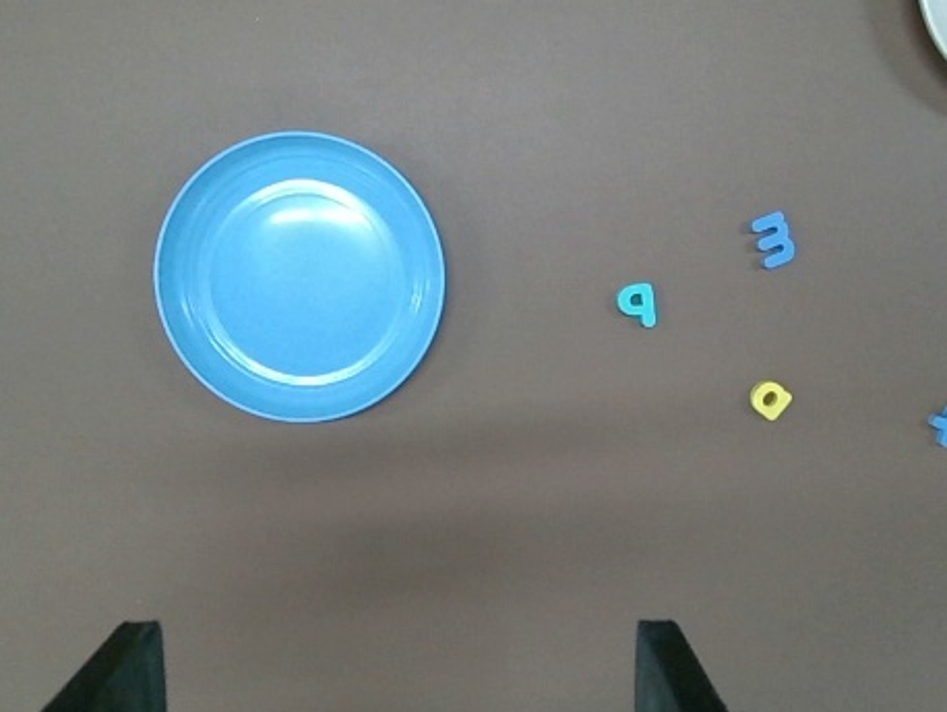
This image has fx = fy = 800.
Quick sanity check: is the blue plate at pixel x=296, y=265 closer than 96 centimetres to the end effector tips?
yes
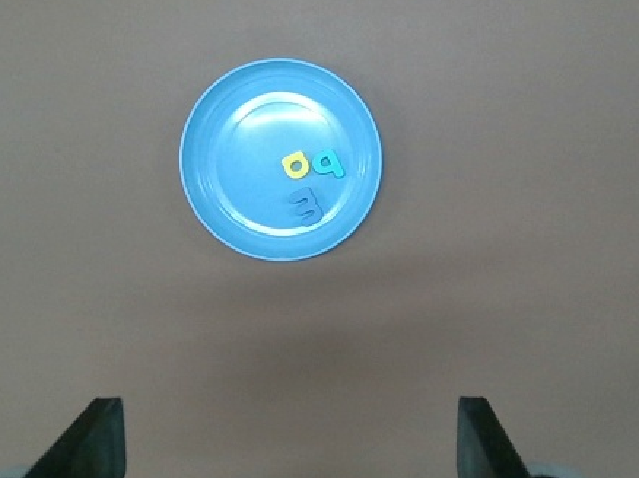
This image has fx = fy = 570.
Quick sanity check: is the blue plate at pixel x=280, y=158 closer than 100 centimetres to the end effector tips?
yes
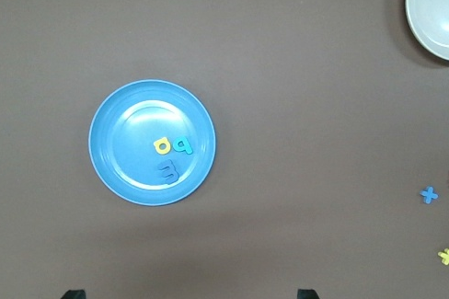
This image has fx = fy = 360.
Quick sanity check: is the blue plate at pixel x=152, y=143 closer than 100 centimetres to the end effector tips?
yes
